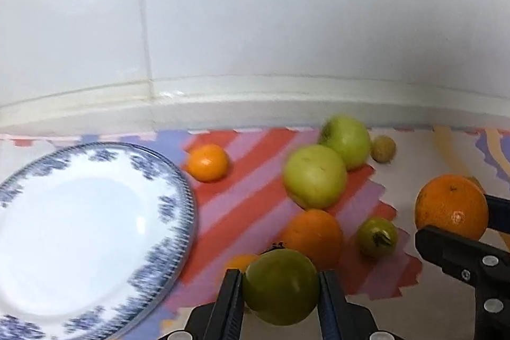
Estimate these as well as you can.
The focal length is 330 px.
width across the tangerine near column 207, row 162: 3.6 cm.
farther target (the small green persimmon near column 376, row 236, the small brown fruit near column 384, row 149): The small brown fruit.
closer to viewer the blue-and-white plate near column 71, row 244 vs the tangerine near column 207, row 162: The blue-and-white plate.
spatial distance the blue-and-white plate near column 71, row 244 to the small green persimmon near column 376, row 236: 22.6 cm.
